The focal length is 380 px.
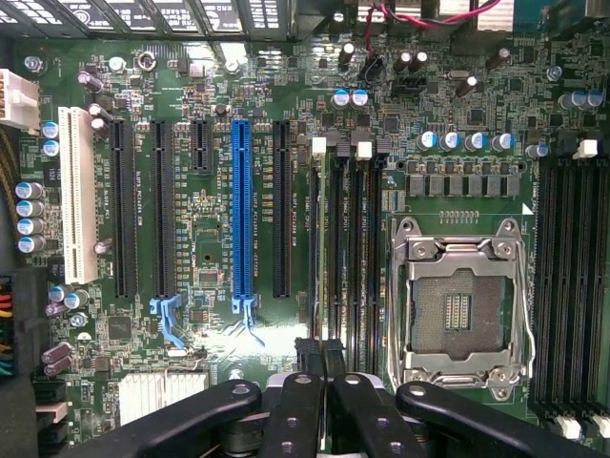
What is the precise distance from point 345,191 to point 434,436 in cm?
13.0

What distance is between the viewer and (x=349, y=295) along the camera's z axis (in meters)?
0.203

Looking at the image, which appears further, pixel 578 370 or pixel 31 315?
pixel 578 370

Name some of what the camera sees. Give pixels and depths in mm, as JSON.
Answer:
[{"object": "motherboard", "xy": [215, 243], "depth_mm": 200}]

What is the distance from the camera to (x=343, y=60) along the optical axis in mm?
193

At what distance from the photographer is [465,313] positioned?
0.205m

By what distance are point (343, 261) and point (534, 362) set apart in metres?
0.122

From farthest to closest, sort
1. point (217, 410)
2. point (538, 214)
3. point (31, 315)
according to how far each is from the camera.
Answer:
1. point (538, 214)
2. point (31, 315)
3. point (217, 410)

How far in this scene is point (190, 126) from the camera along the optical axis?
191mm

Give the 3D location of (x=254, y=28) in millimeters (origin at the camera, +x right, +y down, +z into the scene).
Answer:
(-24, -99, 180)

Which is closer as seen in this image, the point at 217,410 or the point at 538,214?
the point at 217,410

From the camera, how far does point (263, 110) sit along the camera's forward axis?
19.6 cm

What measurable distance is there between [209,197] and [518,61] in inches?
7.16

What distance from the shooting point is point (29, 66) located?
0.190 meters

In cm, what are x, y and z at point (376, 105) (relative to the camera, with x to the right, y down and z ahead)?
(3.8, -6.8, 19.9)

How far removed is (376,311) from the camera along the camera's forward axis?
0.205m

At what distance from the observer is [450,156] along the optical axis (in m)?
0.202

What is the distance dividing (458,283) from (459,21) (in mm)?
131
